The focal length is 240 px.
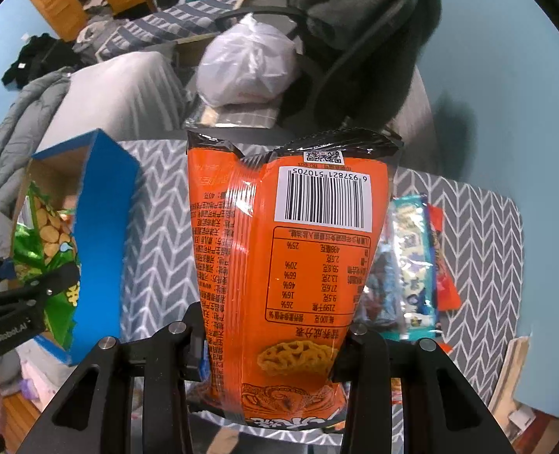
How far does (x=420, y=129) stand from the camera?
0.722 meters

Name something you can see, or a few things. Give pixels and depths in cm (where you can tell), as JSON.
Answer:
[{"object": "teal pack", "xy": [410, 263], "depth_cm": 23.0}, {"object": "orange snack bag", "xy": [290, 263], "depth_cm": 7.1}, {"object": "grey chevron table", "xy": [161, 236], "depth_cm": 31.6}, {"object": "red-orange pack", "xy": [443, 267]}]

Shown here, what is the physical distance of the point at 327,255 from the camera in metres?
0.072

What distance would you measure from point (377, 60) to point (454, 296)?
0.397 metres

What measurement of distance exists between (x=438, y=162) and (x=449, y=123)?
12.7 centimetres

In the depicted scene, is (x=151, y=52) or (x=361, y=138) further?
(x=151, y=52)

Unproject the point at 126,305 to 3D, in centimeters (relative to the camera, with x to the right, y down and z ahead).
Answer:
(-23.0, 12.1, 29.5)

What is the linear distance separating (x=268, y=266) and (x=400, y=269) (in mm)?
215

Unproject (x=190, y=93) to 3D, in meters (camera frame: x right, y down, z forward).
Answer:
(-0.546, -0.837, 1.259)

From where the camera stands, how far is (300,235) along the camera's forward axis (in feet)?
0.238

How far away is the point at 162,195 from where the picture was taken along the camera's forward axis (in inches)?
13.00

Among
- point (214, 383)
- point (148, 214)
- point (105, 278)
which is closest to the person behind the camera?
point (214, 383)

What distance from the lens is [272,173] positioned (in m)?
0.079

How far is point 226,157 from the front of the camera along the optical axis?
0.090 meters

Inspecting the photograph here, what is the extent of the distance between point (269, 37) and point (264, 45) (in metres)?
0.035

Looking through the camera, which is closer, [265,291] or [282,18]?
[265,291]

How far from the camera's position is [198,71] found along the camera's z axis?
0.519m

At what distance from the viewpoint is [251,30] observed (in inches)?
18.56
